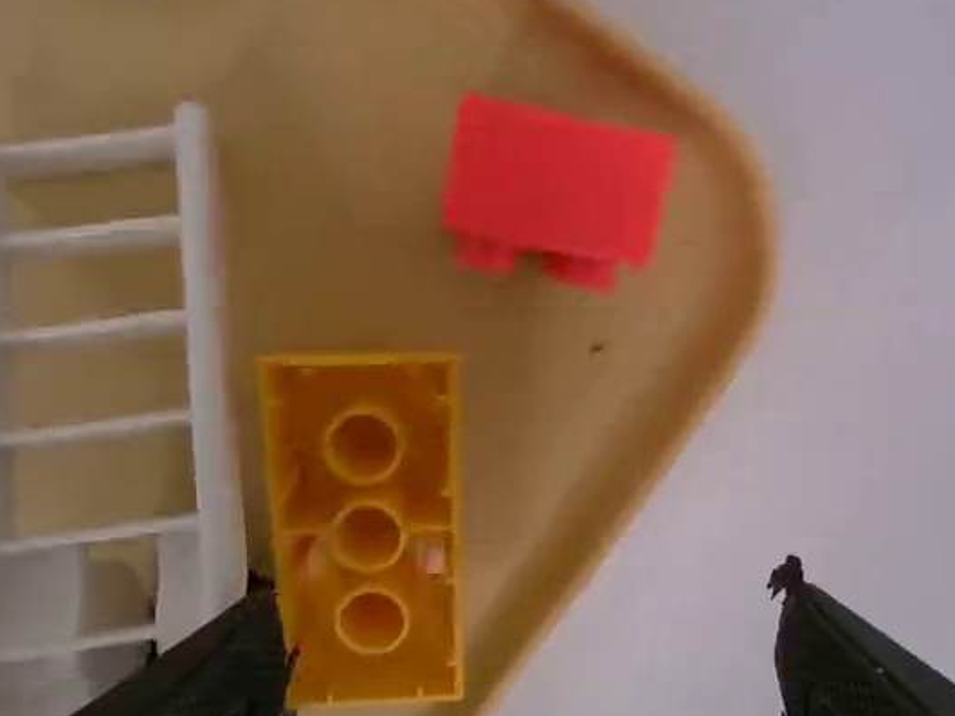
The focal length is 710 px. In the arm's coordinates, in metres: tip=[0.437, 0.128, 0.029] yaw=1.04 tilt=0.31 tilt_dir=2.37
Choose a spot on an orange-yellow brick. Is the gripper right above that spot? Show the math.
Orange-yellow brick: at (368, 527)
Where the gripper would land: (512, 500)
Gap right in the picture ~ -0.026 m
Gap up in the picture ~ 0.003 m
Picture right, in the arm's axes = (cos(yaw), sin(yaw)) = (cos(1.04), sin(1.04)) = (0.506, 0.862)
Picture up, in the arm's axes = (-sin(yaw), cos(yaw)) = (-0.862, 0.506)
Move = gap right * picture right + gap up * picture up = -0.026 * (0.506, 0.862) + 0.003 * (-0.862, 0.506) = (-0.016, -0.021) m
Goal = tip + move = (0.437, 0.128) + (-0.016, -0.021) = (0.421, 0.107) m
Distance to move = sqrt((-0.016)**2 + (-0.021)**2) = 0.026 m
Lined up (within 0.02 m)? 0.026 >= 0.02, so no
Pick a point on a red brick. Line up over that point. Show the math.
Red brick: at (561, 183)
Where the gripper would land: (512, 500)
Gap right in the picture ~ 0.006 m
Gap up in the picture ~ 0.060 m
Picture right, in the arm's axes = (cos(yaw), sin(yaw)) = (cos(1.04), sin(1.04)) = (0.506, 0.862)
Picture up, in the arm's axes = (-sin(yaw), cos(yaw)) = (-0.862, 0.506)
Move = gap right * picture right + gap up * picture up = 0.006 * (0.506, 0.862) + 0.060 * (-0.862, 0.506) = (-0.049, 0.036) m
Goal = tip + move = (0.437, 0.128) + (-0.049, 0.036) = (0.388, 0.164) m
Distance to move = sqrt((-0.049)**2 + 0.036**2) = 0.061 m
Lined up before moving (within 0.02 m)? 0.061 >= 0.02, so no
